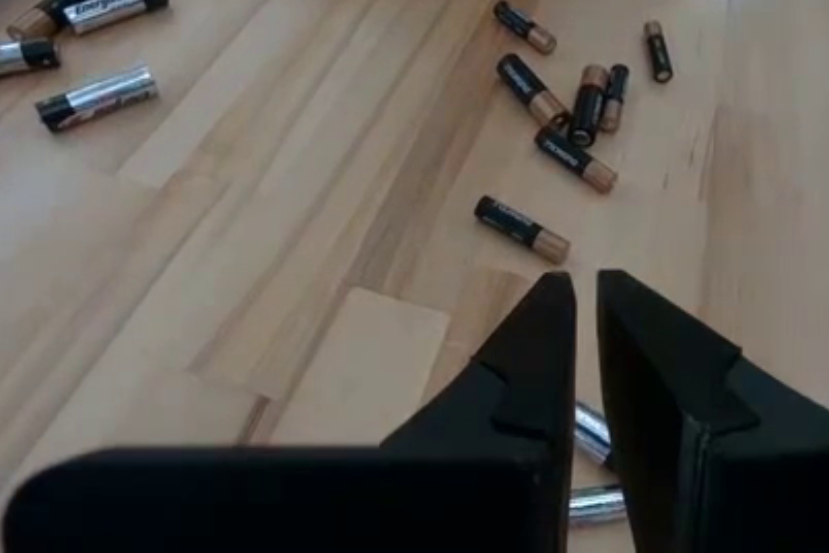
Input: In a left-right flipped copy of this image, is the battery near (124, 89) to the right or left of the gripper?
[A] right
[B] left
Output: A
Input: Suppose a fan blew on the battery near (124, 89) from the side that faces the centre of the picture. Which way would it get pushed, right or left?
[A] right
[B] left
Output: B
